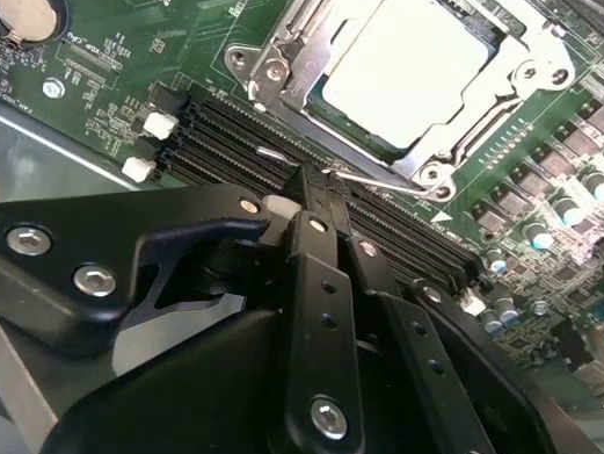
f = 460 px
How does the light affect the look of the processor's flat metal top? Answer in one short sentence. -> It reflects the light so strongly that it looks almost pure white.
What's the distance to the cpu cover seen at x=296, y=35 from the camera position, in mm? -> 145
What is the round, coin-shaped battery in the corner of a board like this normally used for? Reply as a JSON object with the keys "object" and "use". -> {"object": "coin cell battery", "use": "keeping the clock and firmware settings powered when the computer is off"}
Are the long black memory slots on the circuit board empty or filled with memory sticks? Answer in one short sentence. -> The memory slots look empty.
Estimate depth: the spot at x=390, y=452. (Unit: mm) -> 71
